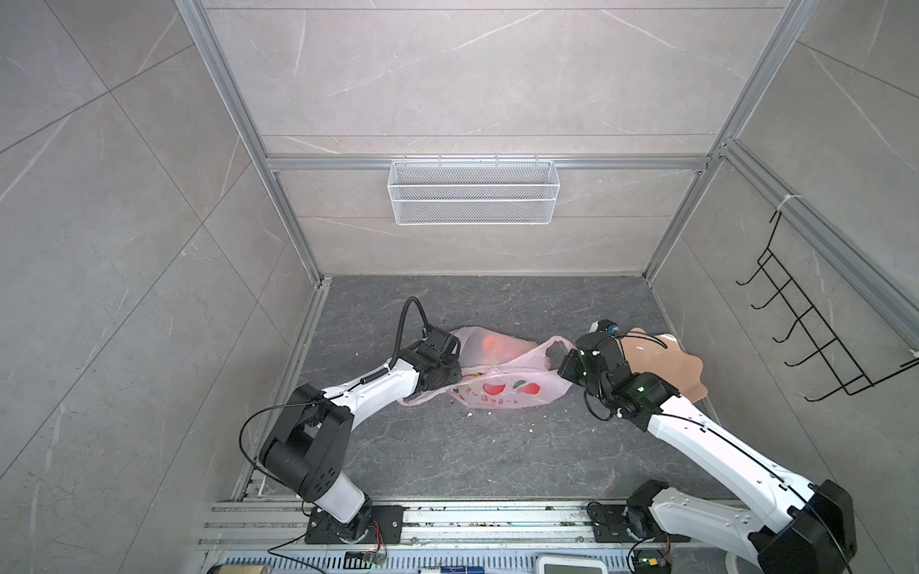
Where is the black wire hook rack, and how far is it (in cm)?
(853, 380), 59.2 cm
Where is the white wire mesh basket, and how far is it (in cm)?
(421, 198), 95.5 cm
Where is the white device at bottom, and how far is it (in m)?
(545, 564), 0.667 m
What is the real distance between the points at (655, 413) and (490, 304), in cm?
68.5
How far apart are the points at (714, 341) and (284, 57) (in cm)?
128.6
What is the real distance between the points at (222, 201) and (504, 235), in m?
0.766
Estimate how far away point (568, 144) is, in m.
0.918
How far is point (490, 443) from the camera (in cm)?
86.2
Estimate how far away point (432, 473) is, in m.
0.821
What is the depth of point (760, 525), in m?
0.477
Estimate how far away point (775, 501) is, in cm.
41.1
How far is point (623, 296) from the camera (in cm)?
118.0
